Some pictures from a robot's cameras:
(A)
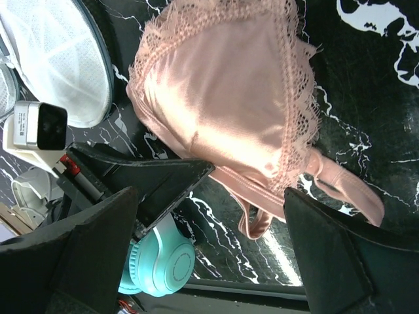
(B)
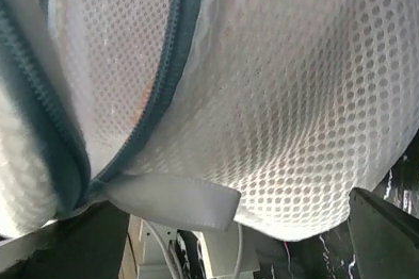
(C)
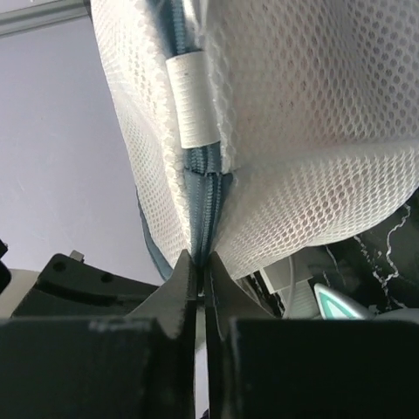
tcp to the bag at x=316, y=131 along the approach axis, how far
roughly 2.0 cm
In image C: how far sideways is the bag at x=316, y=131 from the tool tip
4.2 cm to the right
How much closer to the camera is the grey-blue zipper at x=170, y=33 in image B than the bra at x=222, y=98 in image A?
6.4 cm
